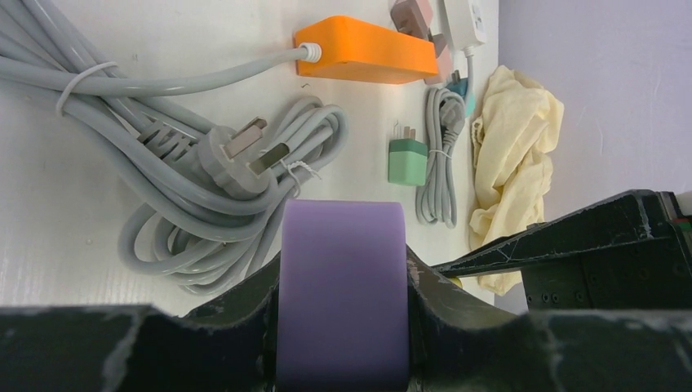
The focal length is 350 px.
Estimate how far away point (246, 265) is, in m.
0.19
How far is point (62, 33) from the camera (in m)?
0.14
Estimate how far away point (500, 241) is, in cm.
21.5
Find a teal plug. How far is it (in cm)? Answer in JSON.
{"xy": [407, 149], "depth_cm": 35.7}
